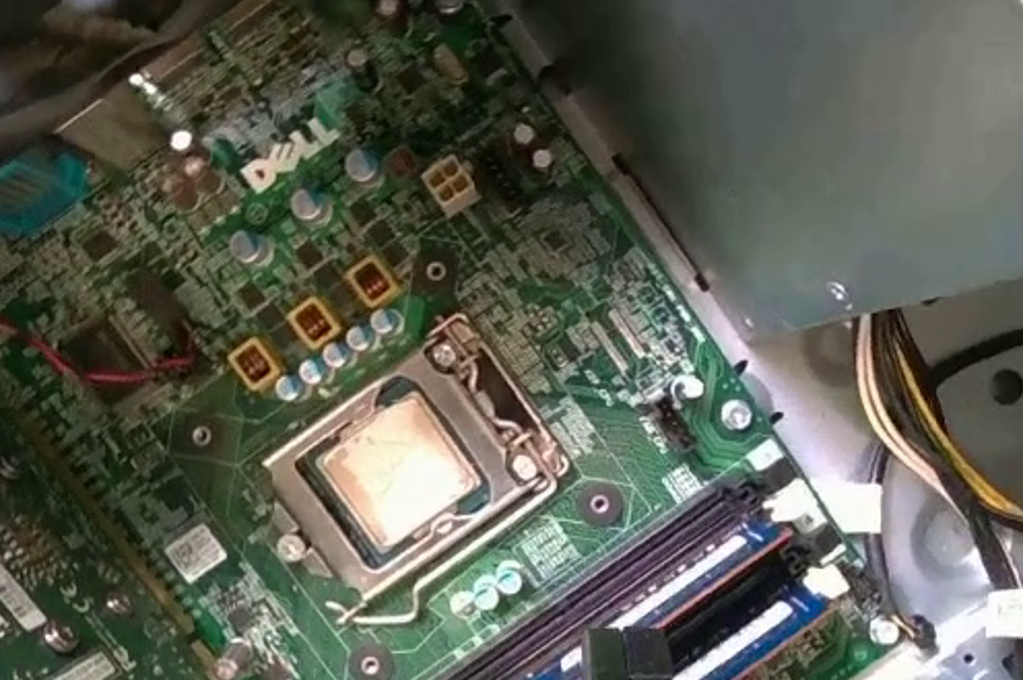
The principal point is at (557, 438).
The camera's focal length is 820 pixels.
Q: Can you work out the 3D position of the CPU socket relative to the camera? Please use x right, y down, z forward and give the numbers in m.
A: (-0.034, 0.007, 0.210)
